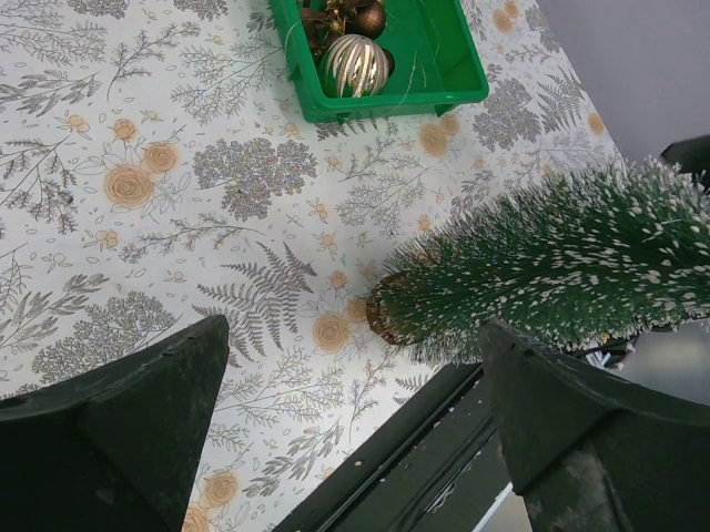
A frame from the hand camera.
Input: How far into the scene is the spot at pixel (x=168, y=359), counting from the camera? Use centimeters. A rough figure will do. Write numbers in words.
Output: ten centimetres
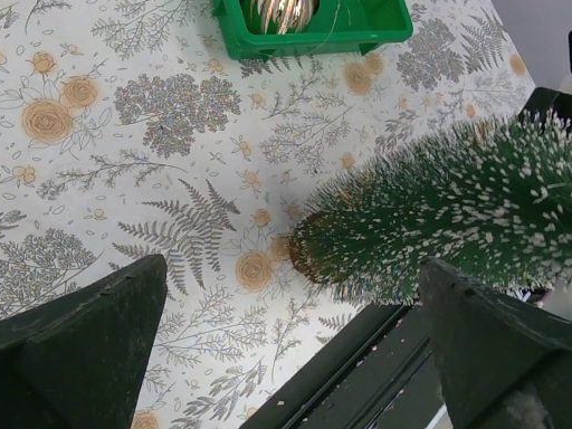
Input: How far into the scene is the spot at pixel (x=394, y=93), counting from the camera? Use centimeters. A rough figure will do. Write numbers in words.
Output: fifty-nine centimetres
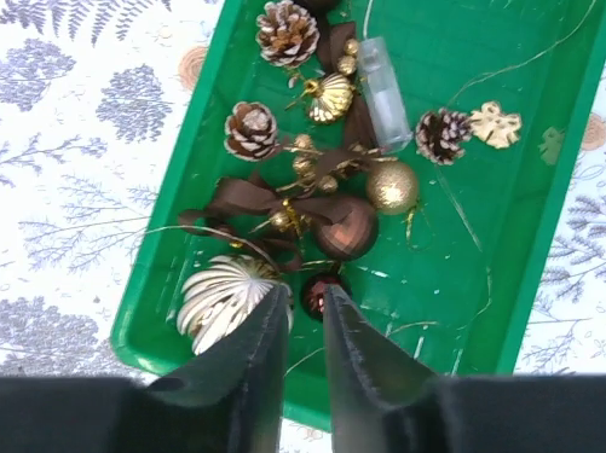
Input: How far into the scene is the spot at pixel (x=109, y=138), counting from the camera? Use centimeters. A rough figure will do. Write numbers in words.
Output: thirty-seven centimetres
